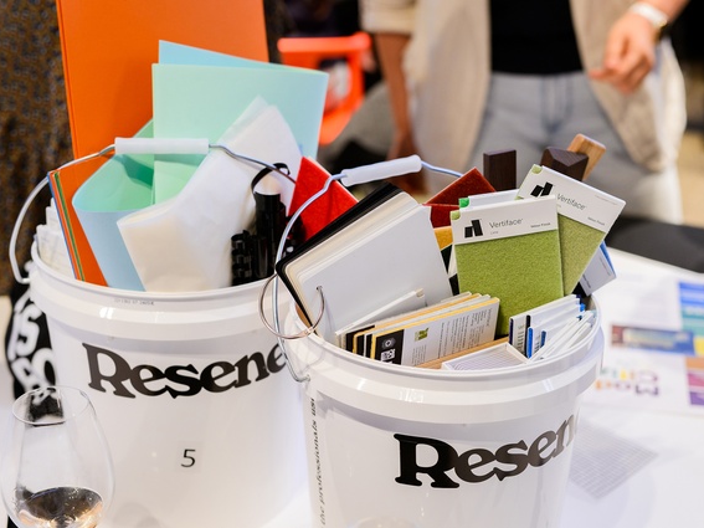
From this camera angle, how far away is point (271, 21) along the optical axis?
1.12 metres

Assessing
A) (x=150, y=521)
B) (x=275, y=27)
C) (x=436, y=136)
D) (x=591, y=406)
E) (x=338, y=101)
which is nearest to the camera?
(x=150, y=521)

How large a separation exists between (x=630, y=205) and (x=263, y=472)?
125 cm

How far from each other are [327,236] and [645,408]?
55 cm

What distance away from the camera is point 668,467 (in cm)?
81

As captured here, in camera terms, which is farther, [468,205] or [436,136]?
[436,136]

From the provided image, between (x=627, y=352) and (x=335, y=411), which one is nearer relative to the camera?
(x=335, y=411)

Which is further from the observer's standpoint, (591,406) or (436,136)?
(436,136)

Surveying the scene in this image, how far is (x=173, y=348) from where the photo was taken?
625 mm

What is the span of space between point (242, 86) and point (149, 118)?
0.13m

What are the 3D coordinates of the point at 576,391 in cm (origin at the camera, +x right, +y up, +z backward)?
(16, -9, -55)

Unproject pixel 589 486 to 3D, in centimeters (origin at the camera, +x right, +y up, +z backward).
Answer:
(24, -23, -78)

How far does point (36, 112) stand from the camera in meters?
1.07

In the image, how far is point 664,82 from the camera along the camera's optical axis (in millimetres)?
1750

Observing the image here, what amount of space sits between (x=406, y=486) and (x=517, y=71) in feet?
4.42

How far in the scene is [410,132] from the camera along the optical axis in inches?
82.4

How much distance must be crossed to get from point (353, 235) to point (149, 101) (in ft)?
1.12

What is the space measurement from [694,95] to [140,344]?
5.56 metres

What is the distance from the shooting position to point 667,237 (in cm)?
139

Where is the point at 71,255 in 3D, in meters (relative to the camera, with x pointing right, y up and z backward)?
(-0.26, 0.01, -0.70)

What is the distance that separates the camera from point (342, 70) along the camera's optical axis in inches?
129

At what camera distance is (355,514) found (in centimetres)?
58

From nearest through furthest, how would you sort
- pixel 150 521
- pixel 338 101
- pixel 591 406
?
pixel 150 521 < pixel 591 406 < pixel 338 101
